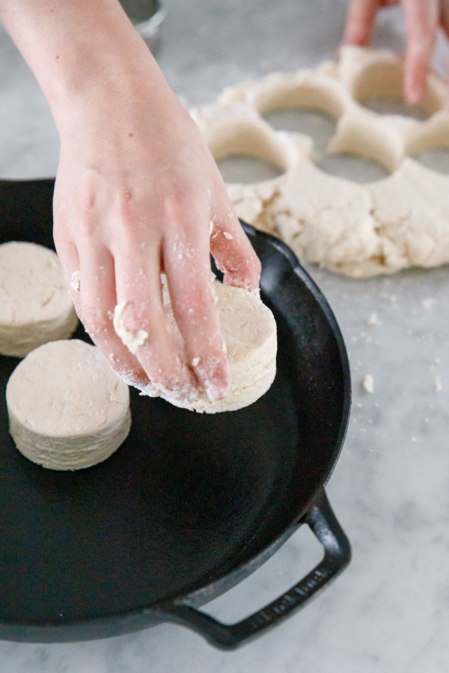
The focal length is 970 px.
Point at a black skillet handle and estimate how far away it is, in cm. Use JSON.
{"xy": [287, 600], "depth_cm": 44.8}
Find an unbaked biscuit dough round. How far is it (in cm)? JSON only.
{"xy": [239, 349], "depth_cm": 48.3}
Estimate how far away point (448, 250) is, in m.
0.674
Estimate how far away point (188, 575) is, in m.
0.505
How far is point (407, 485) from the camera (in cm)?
57.7
